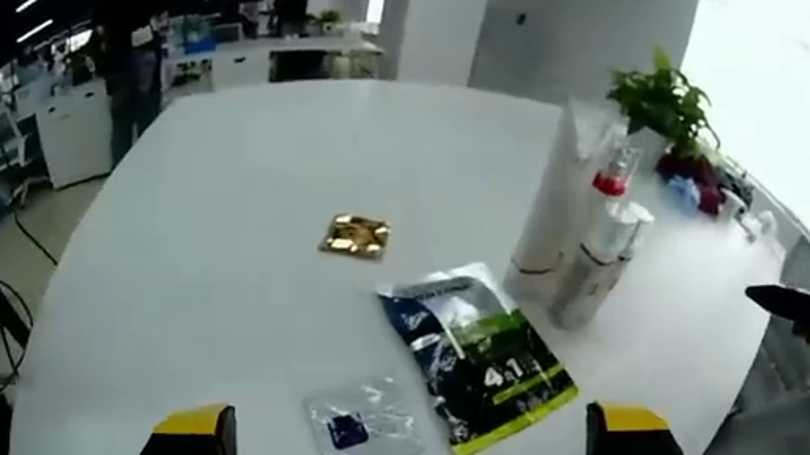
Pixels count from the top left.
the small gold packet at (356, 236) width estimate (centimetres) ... 6.2
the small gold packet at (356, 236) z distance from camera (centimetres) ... 33.9
